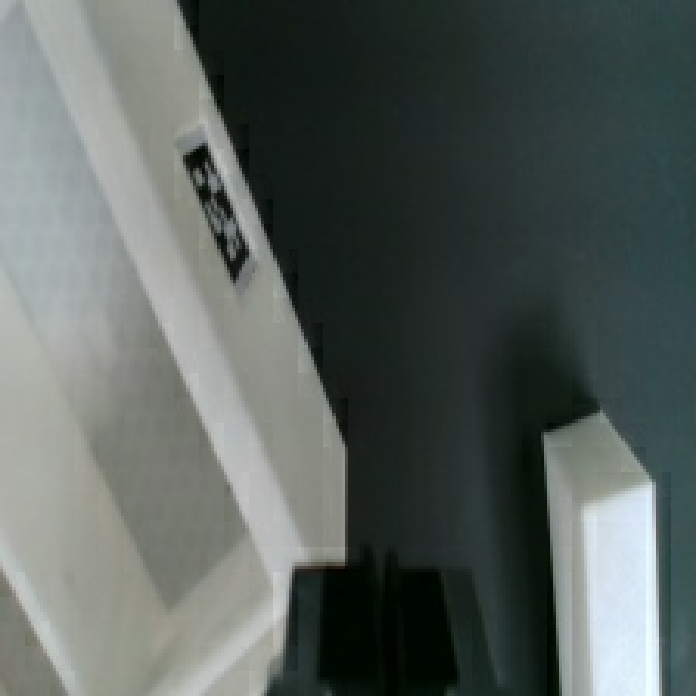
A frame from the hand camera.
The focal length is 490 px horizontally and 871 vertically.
Looking at this photo, would you say pixel 663,113 is nearer to the camera than pixel 514,567? Yes or no?
yes
From this vantage point, how far off is pixel 588,358?
approx. 16.4 cm
Determine whether pixel 318,57 is positioned at a distance of less than 10 cm from the camera. Yes or no?
no
Camera-to-pixel 644,262 range?
approx. 15.9 cm
